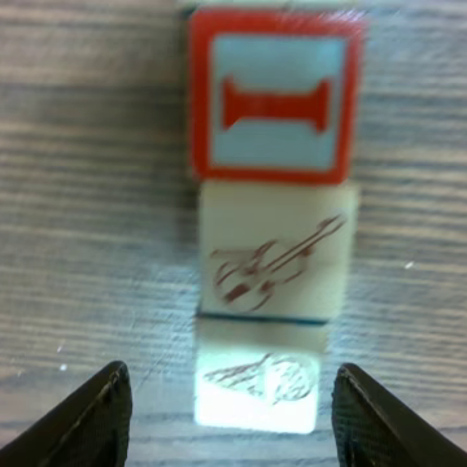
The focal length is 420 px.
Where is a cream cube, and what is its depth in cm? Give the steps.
Position in the image: (257, 357)
Edges: (196, 371), (318, 380)
Size in the image = √((318 − 196)² + (380 − 371)²) = 122 px
Physical size ≈ 2.8 cm
Depth = focal length × physical size / size in the image = 420 × 2.8 / 122 = 9.6 cm
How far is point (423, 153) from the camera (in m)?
0.105
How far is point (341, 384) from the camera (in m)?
0.089
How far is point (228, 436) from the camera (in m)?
0.142
